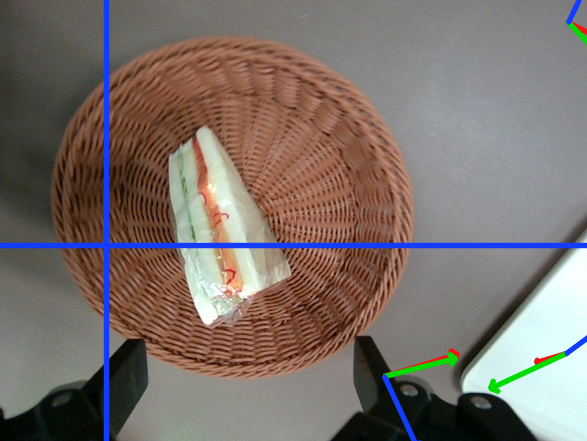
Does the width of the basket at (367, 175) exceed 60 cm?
no
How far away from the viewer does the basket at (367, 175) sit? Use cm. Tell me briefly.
About 29.6 cm from the camera.
